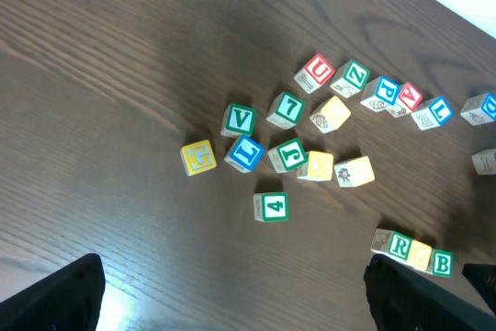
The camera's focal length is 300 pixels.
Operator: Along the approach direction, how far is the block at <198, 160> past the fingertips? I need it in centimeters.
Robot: 21.1 cm
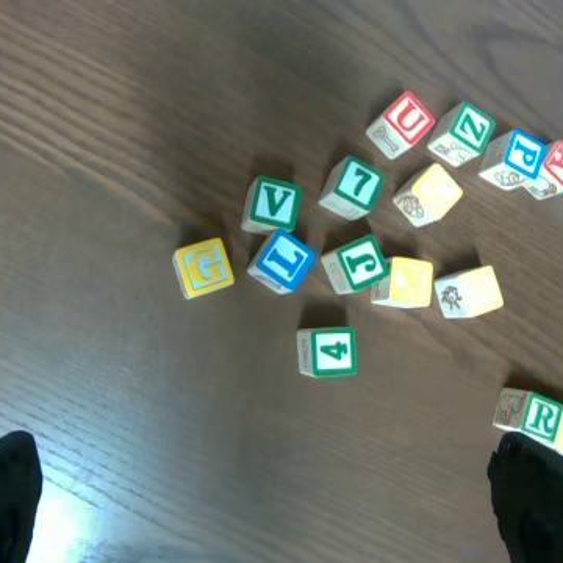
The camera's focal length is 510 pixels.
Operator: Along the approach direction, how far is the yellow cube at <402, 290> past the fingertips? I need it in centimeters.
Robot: 23.3 cm
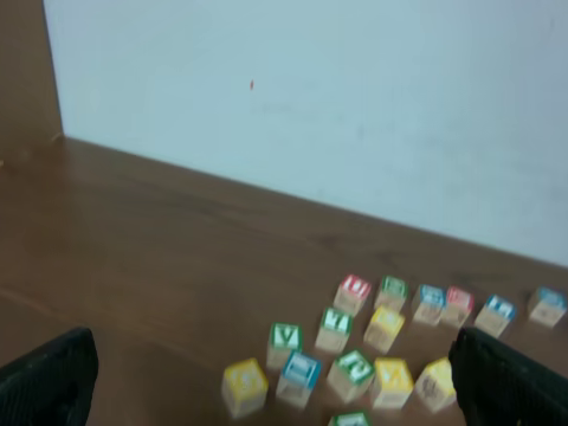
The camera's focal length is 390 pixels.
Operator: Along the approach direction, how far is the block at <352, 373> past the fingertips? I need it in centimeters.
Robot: 18.1 cm
